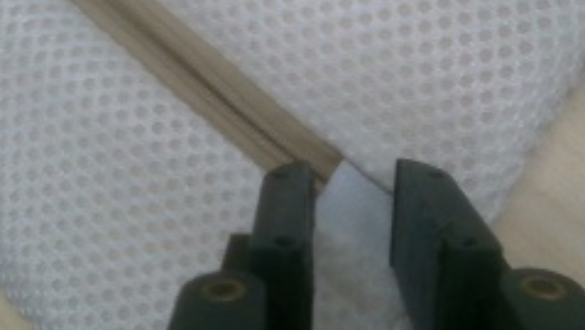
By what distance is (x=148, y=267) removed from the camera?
10.7 cm

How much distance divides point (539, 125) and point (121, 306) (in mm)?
96

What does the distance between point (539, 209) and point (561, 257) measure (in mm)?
11

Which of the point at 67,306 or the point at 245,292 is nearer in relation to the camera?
the point at 245,292

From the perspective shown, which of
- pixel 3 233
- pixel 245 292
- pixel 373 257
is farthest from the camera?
pixel 3 233

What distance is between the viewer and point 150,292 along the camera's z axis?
0.11 meters

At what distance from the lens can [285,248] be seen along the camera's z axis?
7.2cm

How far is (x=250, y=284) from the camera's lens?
68 mm

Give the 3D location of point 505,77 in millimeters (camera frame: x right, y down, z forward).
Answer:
(47, -19, 115)

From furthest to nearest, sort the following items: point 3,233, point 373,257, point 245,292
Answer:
point 3,233
point 373,257
point 245,292

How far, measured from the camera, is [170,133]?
12.7 centimetres

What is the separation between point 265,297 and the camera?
0.215 ft

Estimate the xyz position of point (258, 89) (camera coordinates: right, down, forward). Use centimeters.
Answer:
(-0.8, -1.8, 13.0)

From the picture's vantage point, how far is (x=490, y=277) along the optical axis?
6.8 cm

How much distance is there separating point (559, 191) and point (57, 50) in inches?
4.83

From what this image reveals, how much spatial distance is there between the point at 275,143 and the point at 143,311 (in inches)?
1.83

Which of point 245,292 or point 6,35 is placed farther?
point 6,35

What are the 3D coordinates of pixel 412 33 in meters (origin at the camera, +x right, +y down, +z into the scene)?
(0.027, -0.030, 0.120)

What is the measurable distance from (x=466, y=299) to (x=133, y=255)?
6.9 centimetres

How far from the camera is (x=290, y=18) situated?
0.13m

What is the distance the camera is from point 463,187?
111 mm

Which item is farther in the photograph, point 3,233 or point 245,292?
point 3,233

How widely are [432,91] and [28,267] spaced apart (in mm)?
104
